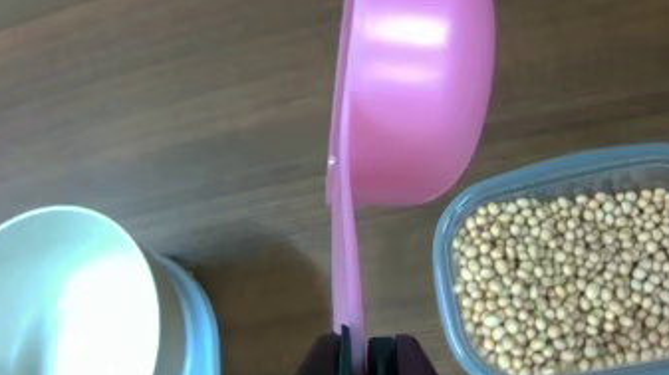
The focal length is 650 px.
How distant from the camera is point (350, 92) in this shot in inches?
4.90

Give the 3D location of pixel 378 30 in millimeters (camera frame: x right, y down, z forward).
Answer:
(9, -31, 123)

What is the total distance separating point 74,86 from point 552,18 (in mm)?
410

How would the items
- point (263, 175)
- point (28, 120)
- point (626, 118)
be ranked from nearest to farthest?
point (626, 118), point (263, 175), point (28, 120)

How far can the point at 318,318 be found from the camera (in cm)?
43.7

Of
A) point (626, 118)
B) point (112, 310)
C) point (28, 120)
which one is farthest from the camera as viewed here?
point (28, 120)

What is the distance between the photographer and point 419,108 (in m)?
0.13

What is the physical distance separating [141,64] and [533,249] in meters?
0.38

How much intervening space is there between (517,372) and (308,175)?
0.692ft

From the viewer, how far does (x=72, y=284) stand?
0.45m

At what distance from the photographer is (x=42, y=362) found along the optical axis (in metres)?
0.45

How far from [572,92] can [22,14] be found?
50.8 centimetres

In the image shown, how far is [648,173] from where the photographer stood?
1.127 ft

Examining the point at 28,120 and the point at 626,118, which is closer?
the point at 626,118

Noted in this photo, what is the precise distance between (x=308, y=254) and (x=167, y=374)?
0.404ft

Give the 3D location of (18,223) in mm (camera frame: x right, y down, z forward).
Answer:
(-195, 21, 411)

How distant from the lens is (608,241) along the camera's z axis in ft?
1.17

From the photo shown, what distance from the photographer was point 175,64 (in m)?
0.55

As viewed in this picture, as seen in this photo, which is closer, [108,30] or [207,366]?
[207,366]

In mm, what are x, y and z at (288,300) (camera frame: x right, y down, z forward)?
(-30, 76, 448)

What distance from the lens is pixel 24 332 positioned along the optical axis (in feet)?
1.47

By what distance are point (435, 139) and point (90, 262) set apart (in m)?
0.37
